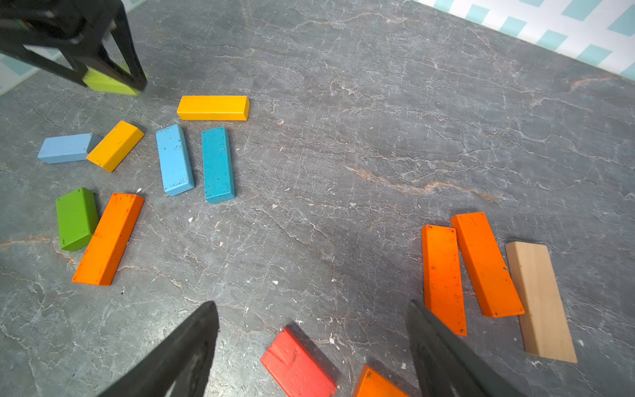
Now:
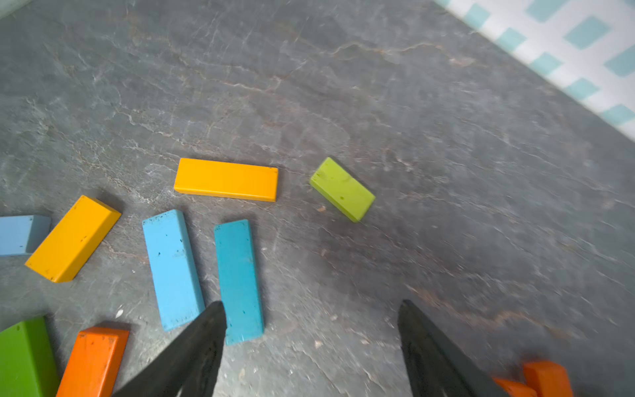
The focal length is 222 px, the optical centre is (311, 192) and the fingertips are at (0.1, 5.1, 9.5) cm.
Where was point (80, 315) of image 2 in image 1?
[115, 191]
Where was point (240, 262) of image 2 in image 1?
[217, 151]
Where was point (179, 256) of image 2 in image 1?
[177, 149]
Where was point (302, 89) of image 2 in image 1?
[269, 53]
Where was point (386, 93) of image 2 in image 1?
[333, 48]
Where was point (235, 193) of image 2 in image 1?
[217, 112]
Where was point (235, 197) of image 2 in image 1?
[218, 118]
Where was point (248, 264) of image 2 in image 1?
[223, 151]
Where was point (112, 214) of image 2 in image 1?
[138, 130]
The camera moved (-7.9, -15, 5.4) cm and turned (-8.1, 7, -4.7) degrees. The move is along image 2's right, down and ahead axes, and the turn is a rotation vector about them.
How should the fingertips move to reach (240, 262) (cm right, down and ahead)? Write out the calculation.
Match in image 1: (217, 151)
Lens distortion: small
Without the rotation = (217, 151) rotated by (8.1, -7, 4.7) degrees = (184, 104)
Parallax in y = 104 - 262 = -158 px
Pixels from centre = 104 - 192 = -88 px
Depth = (focal length * move down - pixels from centre * move ahead) / parallax = (222 * (-15) - (-88) * 5.4) / (-158) = (-3330 - (-475.2)) / (-158) = -2854.8 / (-158) = 18.1 cm
Right of the camera: about -5.8 cm
Down from the camera: about 5.3 cm
Offset = (right, down, depth) - fingertips = (-5.8, 5.3, 18.1) - (0.1, 5.1, 9.5) = (-5.9, 0.2, 8.6) cm
Would closing now pinch that exact spot? no
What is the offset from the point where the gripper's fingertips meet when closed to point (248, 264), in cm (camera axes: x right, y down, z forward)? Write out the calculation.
Match in image 1: (223, 151)
Lens distortion: small
Without the rotation = (223, 151) rotated by (8.1, -7, 4.7) degrees = (191, 105)
Parallax in y = 105 - 264 = -159 px
Pixels from centre = 105 - 192 = -87 px
Depth = (focal length * move down - pixels from centre * move ahead) / parallax = (222 * (-15) - (-87) * 5.4) / (-159) = (-3330 - (-469.8)) / (-159) = -2860.2 / (-159) = 18.0 cm
Right of the camera: about -5.1 cm
Down from the camera: about 5.4 cm
Offset = (right, down, depth) - fingertips = (-5.1, 5.4, 18.0) - (0.1, 5.1, 9.5) = (-5.2, 0.3, 8.5) cm
Would closing now pinch that exact spot? no
